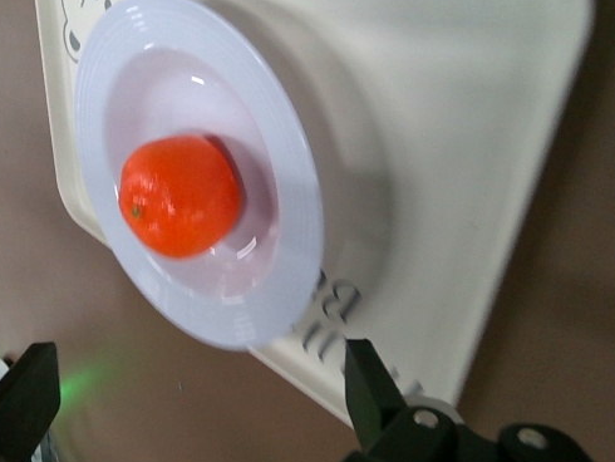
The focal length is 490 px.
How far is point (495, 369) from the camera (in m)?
0.226
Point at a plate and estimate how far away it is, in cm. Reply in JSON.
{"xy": [270, 112], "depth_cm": 22.9}
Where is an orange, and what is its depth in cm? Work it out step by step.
Location: (183, 196)
Endpoints: (123, 215), (238, 177)
Span in the image = sqrt((238 - 123)**2 + (215 - 177)**2) = 121 px
Real span ~ 7.4 cm
Depth = focal length * real span / span in the image = 490 * 7.4 / 121 = 30.0 cm
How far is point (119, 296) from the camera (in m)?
0.483
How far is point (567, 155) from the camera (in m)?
0.180
